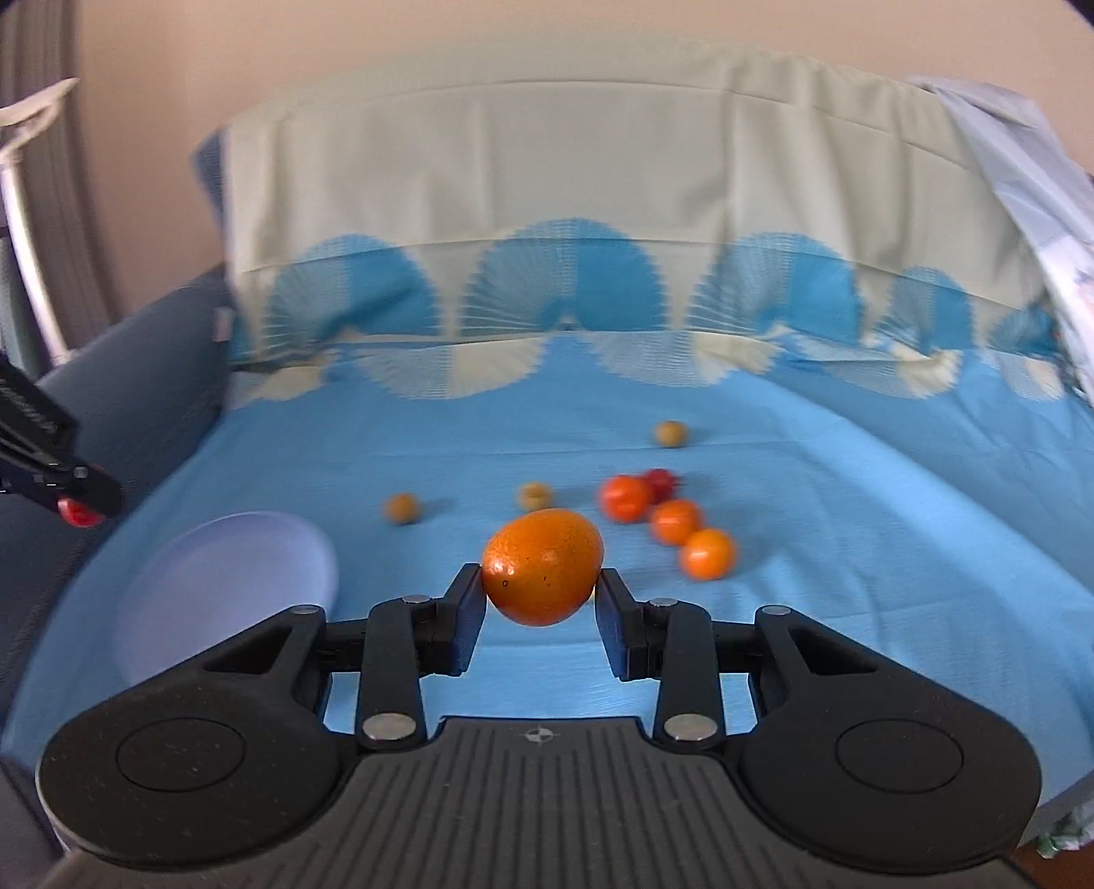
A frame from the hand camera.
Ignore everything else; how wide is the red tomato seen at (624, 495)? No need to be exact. 4 cm
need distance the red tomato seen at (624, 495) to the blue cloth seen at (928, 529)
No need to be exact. 27 cm
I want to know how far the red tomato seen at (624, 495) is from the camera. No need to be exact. 38 cm
